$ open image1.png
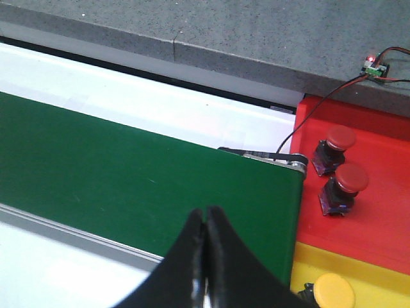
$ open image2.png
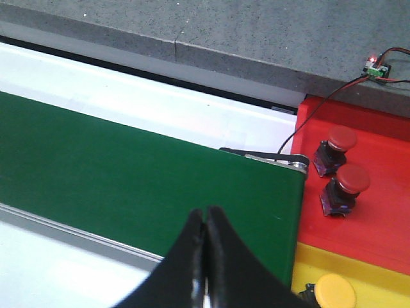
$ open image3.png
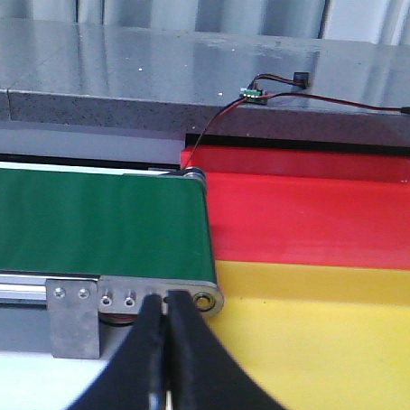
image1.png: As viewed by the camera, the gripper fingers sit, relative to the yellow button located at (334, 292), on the left.
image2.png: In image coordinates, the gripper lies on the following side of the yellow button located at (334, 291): left.
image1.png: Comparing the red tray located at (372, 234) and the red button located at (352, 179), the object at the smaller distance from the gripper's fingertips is the red button.
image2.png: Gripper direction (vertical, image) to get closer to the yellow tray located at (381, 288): down.
